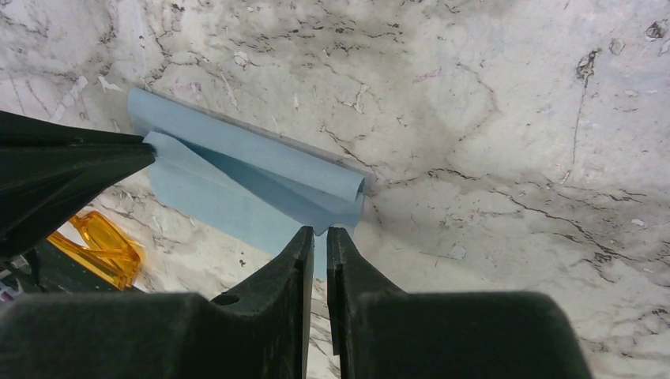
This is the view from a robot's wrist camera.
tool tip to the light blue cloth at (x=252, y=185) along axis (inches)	1.4
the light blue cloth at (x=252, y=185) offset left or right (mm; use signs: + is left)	+37
